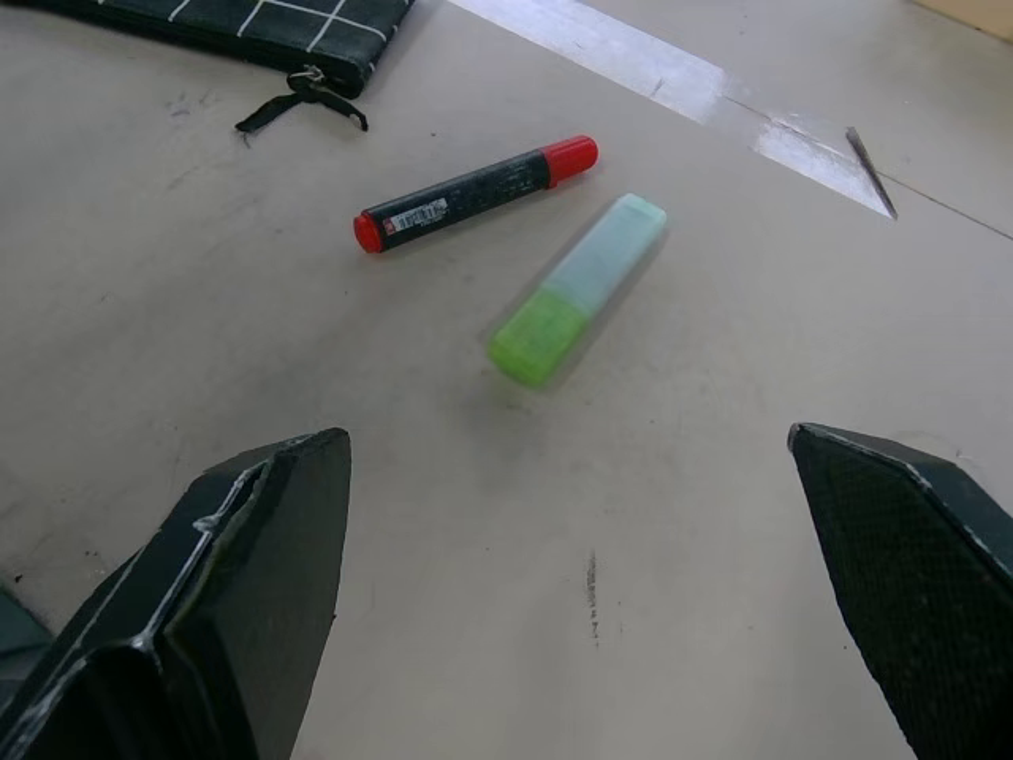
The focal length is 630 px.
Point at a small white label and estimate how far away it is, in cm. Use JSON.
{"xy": [428, 214], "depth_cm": 24.4}
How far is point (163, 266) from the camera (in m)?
0.232
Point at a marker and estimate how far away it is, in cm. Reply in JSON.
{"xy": [388, 225], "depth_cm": 23.8}
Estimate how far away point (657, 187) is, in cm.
27.4
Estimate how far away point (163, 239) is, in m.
0.239
